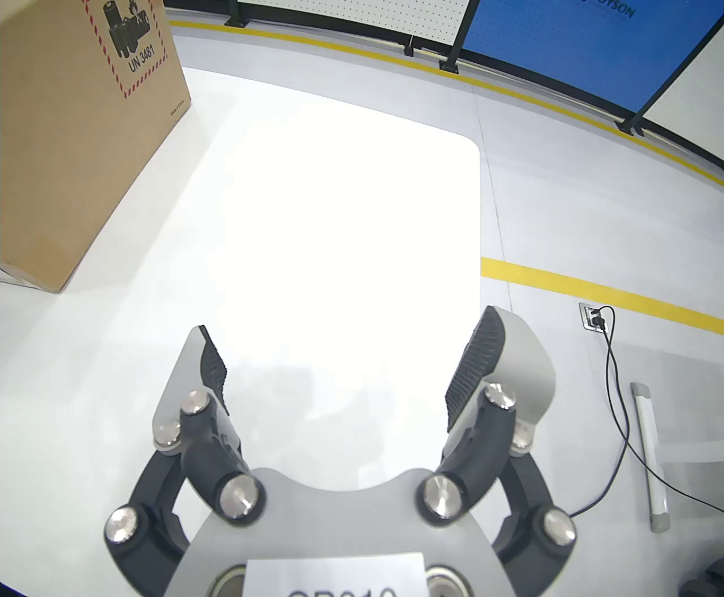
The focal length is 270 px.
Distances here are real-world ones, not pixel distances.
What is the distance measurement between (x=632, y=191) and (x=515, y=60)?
1180mm

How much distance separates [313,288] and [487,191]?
4.475 feet

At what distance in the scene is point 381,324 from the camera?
0.864ft

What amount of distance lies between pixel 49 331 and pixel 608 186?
233.4 centimetres

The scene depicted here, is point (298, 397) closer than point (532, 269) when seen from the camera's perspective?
Yes

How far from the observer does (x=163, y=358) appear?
0.23 metres

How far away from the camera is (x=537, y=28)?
151.8 cm

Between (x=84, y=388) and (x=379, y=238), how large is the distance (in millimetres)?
294

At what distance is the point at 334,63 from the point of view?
5.277 feet

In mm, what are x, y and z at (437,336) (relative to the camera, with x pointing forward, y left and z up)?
(266, -85, -31)

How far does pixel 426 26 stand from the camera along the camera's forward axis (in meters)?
1.63

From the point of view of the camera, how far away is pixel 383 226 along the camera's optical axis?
1.023ft

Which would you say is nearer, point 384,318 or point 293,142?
point 384,318

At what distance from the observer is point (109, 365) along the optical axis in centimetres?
22.1

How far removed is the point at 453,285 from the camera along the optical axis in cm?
29.1

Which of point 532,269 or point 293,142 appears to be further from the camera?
point 532,269

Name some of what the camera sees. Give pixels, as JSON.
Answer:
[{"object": "box", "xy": [73, 130]}, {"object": "black cable", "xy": [612, 367]}]

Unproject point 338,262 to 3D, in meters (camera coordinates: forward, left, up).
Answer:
(0.285, 0.012, 0.043)
